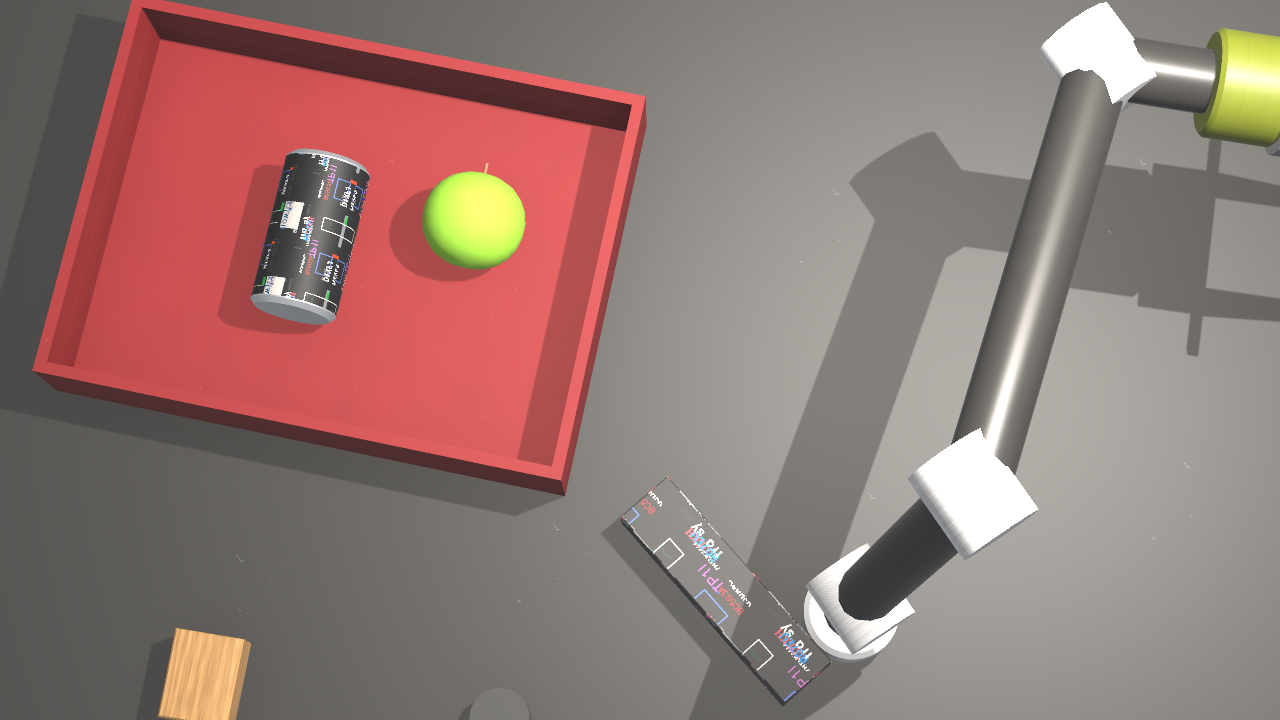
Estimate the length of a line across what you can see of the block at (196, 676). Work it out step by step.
True size ≈ 5.6 cm
Edge pixels: (167, 671), (242, 686)
Apparent size = √((242 - 167)² + (686 - 671)²) = 76 px
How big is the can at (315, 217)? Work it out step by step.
True size ≈ 12.9 cm
Edge pixels: (290, 319), (331, 153)
Apparent size = √((331 - 290)² + (319 - 153)²) = 171 px
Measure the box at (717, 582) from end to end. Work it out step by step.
True size ≈ 18.3 cm
Edge pixels: (643, 497), (807, 684)
Apparent size = √((807 - 643)² + (684 - 497)²) = 249 px
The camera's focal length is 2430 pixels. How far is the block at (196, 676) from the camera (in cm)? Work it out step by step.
Depth = focal length · true size / apparent size = 2430 · 5.6 / 76 = 179.1 cm
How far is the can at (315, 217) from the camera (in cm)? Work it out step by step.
Depth = focal length · true size / apparent size = 2430 · 12.9 / 171 = 183.3 cm
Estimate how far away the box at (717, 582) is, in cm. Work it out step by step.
Depth = focal length · true size / apparent size = 2430 · 18.3 / 249 = 178.6 cm
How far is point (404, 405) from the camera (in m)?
1.864
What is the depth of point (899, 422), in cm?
186.1
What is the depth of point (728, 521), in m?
1.846
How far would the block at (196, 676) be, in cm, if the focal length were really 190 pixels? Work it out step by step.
Depth = focal length · true size / apparent size = 190 · 5.6 / 76 = 14.0 cm
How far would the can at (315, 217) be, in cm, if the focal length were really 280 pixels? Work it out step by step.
Depth = focal length · true size / apparent size = 280 · 12.9 / 171 = 21.1 cm
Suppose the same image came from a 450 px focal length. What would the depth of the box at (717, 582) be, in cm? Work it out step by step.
Depth = focal length · true size / apparent size = 450 · 18.3 / 249 = 33.1 cm
